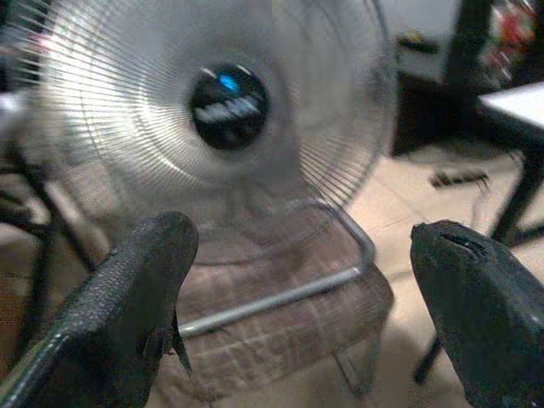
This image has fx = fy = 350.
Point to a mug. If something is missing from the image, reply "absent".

absent

the depth at the spot at pixel (509, 331)? A rough figure will do.

64 millimetres

Give a pixel on a checked cushion, and its distance along the optical axis in millimeters. If something is missing from the image, reply "absent".

(280, 323), 528 millimetres

